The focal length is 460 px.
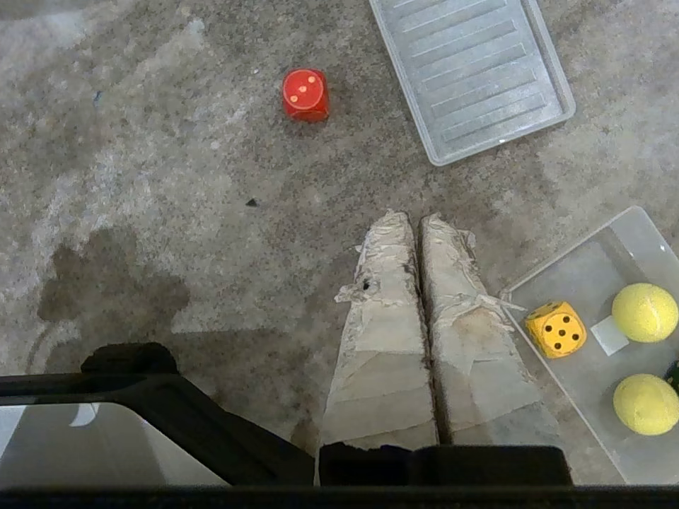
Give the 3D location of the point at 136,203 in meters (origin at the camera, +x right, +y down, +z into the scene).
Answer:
(-0.262, -0.065, 0.610)

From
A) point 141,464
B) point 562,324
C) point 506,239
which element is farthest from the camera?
point 506,239

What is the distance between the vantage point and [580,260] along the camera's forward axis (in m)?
0.526

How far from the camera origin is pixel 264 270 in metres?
0.584

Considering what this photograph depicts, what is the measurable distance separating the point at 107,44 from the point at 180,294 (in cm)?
34.2

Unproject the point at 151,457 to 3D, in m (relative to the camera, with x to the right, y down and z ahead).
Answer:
(-0.137, 0.150, 0.342)

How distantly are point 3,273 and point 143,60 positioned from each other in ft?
1.114

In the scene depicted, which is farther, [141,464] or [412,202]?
[412,202]

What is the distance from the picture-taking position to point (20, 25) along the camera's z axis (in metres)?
0.635

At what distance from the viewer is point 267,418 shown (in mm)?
584

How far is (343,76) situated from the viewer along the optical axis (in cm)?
56.9

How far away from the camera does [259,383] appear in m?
0.585

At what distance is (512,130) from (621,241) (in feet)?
0.609

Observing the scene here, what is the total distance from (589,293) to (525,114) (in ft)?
0.758

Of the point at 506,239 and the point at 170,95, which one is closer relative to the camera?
the point at 506,239

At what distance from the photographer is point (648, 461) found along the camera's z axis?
488 millimetres

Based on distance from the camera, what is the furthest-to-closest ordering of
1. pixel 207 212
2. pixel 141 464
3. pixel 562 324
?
pixel 207 212
pixel 562 324
pixel 141 464

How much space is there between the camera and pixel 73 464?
0.351 m

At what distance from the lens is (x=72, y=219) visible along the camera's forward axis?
2.044 feet

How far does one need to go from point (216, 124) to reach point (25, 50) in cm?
28.3

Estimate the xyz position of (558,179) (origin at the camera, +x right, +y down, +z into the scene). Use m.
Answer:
(0.266, -0.090, 0.531)

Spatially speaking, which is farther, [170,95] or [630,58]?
[170,95]

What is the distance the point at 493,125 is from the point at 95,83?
517mm
